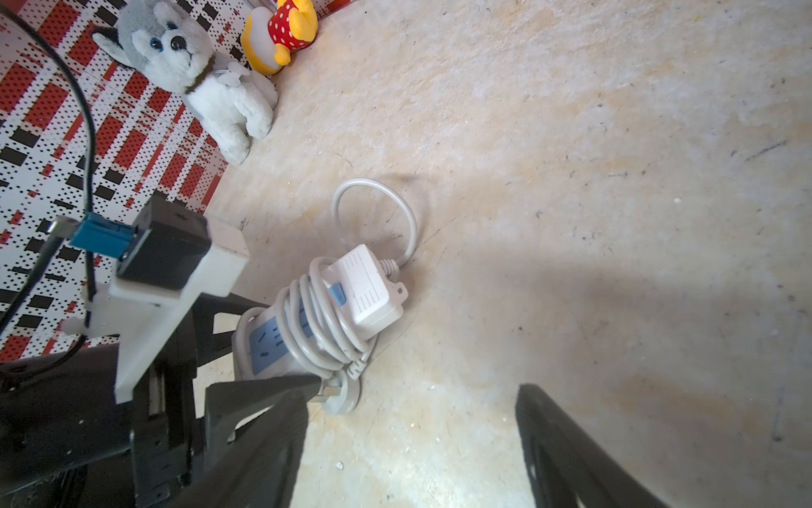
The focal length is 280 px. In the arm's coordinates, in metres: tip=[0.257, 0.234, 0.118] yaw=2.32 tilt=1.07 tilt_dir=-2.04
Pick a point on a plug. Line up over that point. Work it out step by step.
Plug: at (341, 396)
Going straight down, the gripper lands at: (504, 415)
Gap right in the image ≈ -0.123 m
Gap up in the image ≈ 0.012 m
Image right, in the arm's axes = (cos(yaw), sin(yaw)) = (cos(2.32), sin(2.32)) = (-0.681, 0.732)
Image up, in the arm's axes = (-sin(yaw), cos(yaw)) = (-0.732, -0.681)
Move = gap right × image right + gap up × image up = -0.123 × (-0.681, 0.732) + 0.012 × (-0.732, -0.681) = (0.075, -0.098) m
Goal = tip + move = (0.257, 0.234) + (0.075, -0.098) = (0.332, 0.136) m
Distance to move = √(0.075² + (-0.098)²) = 0.123 m
Lined up already (within 0.02 m)? 0.123 ≥ 0.02, so no
